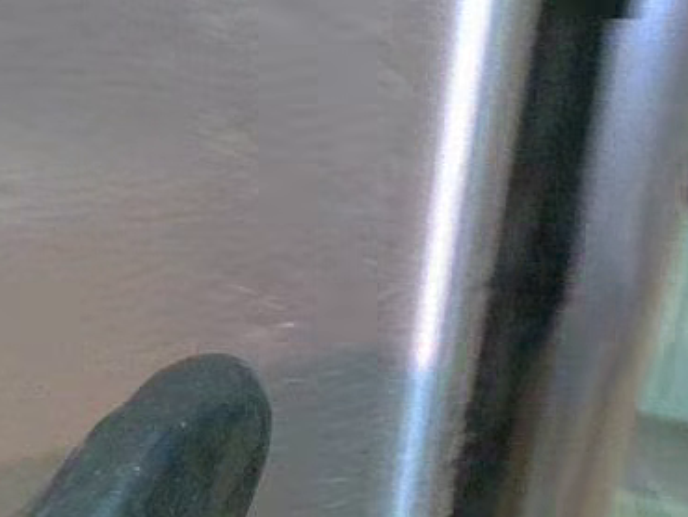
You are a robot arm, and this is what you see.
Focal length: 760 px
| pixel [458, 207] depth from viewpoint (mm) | 117 |
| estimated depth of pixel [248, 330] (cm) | 12.8 |
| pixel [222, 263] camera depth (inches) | 4.9 |
